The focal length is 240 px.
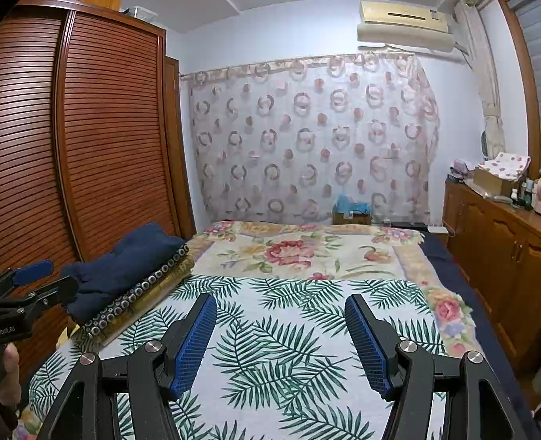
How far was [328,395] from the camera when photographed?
21.8cm

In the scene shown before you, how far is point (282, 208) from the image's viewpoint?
218.5 cm

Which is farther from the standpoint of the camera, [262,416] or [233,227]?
[233,227]

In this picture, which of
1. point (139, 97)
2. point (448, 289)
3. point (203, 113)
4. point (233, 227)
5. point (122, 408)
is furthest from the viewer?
point (203, 113)

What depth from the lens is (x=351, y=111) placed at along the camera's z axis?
1.82 m

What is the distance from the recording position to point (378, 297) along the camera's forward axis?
1.227 ft

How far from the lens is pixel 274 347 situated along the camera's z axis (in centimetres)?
29.9

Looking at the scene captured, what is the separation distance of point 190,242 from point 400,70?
201.4 cm

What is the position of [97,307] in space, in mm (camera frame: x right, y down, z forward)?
(-275, 129, 307)

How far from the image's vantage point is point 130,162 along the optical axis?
40.45 inches

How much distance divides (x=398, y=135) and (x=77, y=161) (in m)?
2.06

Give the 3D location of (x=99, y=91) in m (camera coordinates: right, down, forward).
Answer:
(-0.711, -0.547, 0.754)

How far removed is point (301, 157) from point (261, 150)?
0.34 m

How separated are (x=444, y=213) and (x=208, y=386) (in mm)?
2234

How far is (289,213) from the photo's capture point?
2183mm

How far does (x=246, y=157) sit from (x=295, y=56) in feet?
3.28

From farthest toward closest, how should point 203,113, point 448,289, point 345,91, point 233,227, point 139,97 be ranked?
point 203,113
point 345,91
point 233,227
point 139,97
point 448,289

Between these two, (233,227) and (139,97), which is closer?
(139,97)

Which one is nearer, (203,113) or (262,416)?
(262,416)

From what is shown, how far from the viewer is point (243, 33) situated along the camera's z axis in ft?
5.95

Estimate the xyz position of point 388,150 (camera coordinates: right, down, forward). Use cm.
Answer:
(93.5, -57.7, 181.0)

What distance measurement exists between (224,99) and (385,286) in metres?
2.12

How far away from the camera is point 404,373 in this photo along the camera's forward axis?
64 mm
